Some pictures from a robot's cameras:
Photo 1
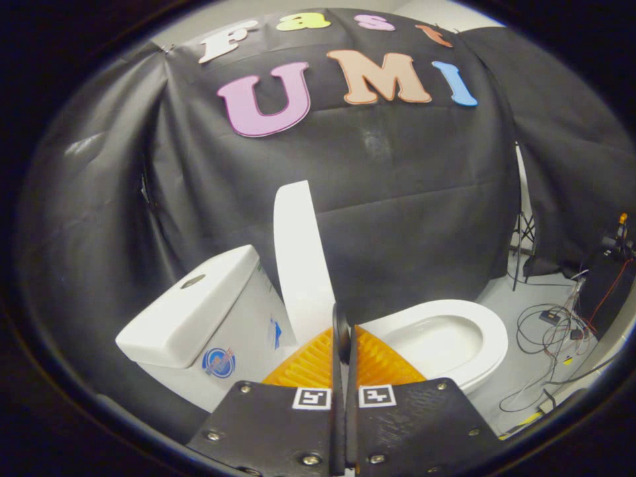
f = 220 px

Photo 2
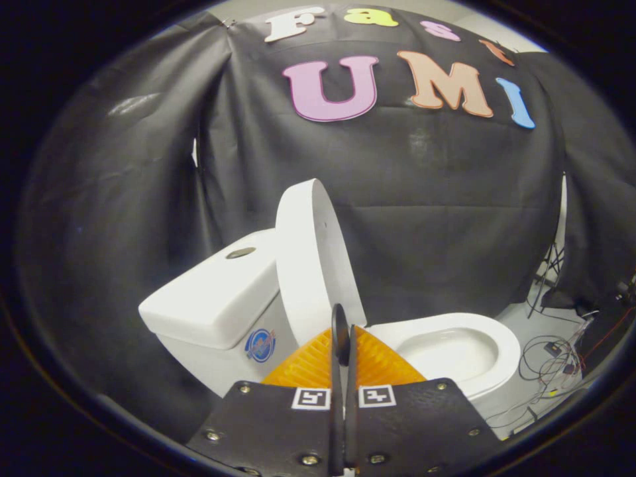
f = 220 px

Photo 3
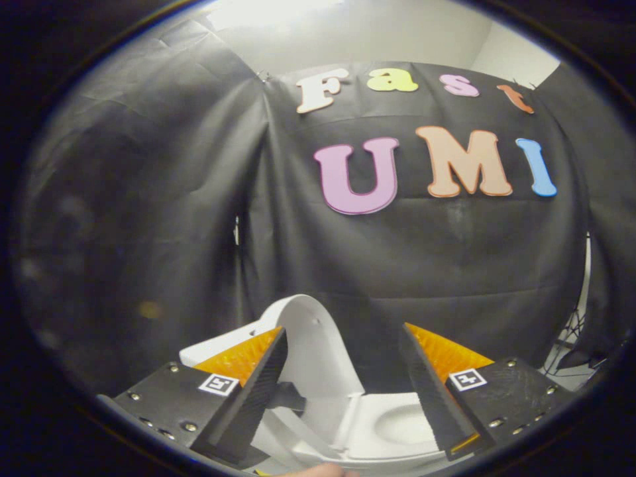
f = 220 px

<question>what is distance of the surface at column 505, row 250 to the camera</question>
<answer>54.7 centimetres</answer>
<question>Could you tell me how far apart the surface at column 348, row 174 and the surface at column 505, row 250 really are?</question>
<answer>65.9 centimetres</answer>
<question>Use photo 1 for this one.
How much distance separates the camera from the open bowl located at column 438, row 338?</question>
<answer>42.2 centimetres</answer>
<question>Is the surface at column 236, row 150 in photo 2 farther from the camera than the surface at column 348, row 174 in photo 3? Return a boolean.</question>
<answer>False</answer>
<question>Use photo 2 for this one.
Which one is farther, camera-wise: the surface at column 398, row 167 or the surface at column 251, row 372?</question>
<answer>The surface at column 398, row 167</answer>
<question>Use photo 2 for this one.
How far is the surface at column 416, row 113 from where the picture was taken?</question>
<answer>54.2 centimetres</answer>
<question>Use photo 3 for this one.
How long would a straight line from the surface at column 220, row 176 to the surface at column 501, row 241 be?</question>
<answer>102.0 centimetres</answer>
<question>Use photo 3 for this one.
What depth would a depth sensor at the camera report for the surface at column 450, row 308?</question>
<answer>60.0 centimetres</answer>
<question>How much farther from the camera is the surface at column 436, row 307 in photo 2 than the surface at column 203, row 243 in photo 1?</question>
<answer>11.5 centimetres</answer>
